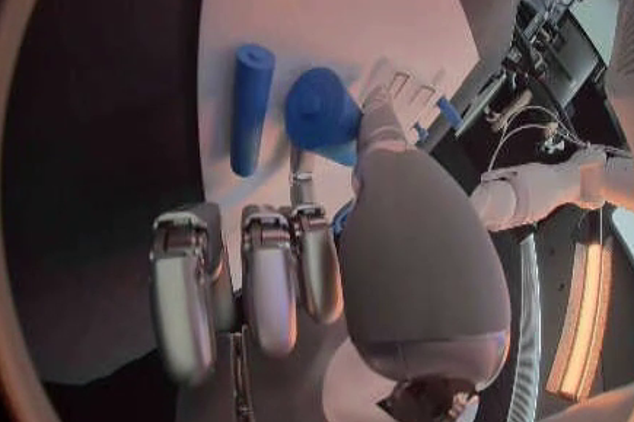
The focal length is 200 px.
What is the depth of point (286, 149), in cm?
12.7
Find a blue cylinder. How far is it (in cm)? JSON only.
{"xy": [252, 105], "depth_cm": 6.5}
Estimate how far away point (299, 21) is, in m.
0.07
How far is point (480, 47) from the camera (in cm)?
23.3
